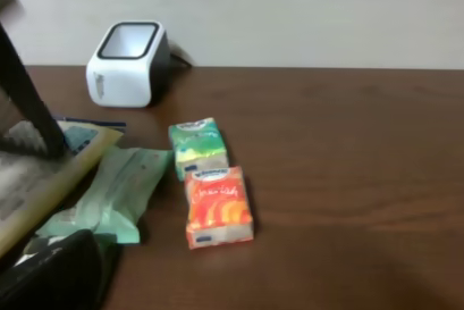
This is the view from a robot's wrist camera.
1. If this photo were mirrored top-to-bottom, would the packet at column 199, row 148 appear on the left or right of the pale green pouch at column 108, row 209?
right
2. In a frame centered on the packet at column 199, row 148 with image x pointing right, is the x coordinate of the pale green pouch positive or negative?
negative
3. After mirroring the image top-to-bottom, which would appear higher, the orange tissue pack or the packet at column 199, row 148?
the orange tissue pack
